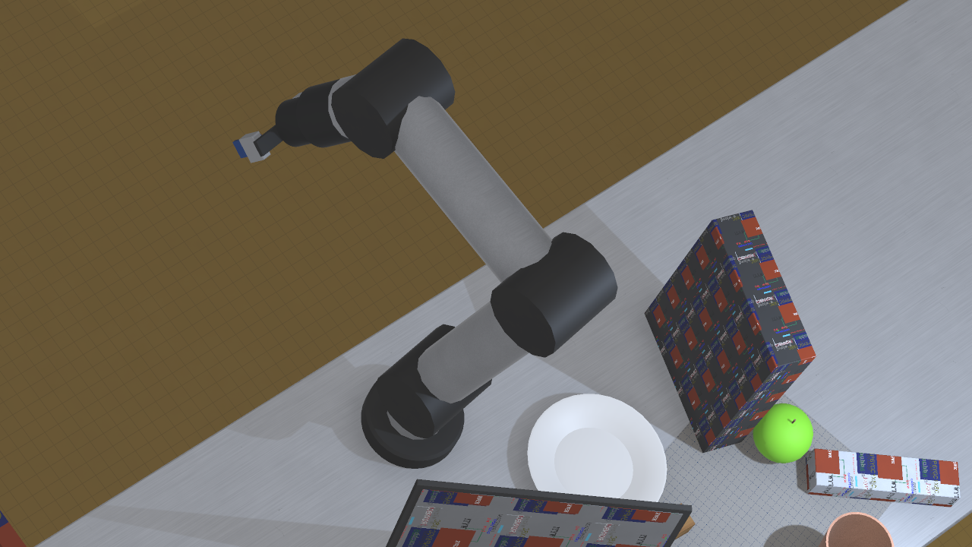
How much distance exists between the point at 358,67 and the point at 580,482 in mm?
1220

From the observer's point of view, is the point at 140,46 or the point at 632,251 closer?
the point at 632,251

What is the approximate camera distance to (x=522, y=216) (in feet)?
11.121

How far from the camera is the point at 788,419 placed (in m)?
3.890

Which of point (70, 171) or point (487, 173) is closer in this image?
point (487, 173)

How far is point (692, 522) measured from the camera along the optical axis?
3.837 metres

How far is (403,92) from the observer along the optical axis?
3.438m

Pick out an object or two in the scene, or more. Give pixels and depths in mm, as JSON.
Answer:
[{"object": "box", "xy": [729, 331], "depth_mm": 3766}]

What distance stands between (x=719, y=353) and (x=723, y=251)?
148mm

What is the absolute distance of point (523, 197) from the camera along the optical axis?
15.890 feet

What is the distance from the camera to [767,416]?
3.898m

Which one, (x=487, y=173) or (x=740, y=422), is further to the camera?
(x=740, y=422)

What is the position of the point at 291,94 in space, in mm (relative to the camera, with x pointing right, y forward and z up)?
(-309, 4816, 284)

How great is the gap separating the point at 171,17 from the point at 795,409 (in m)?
1.408

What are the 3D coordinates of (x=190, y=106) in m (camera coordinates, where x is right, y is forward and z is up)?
(-0.463, 4.761, 0.262)

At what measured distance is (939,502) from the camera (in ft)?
12.998

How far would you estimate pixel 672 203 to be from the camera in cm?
406.8

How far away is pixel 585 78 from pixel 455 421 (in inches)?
50.37
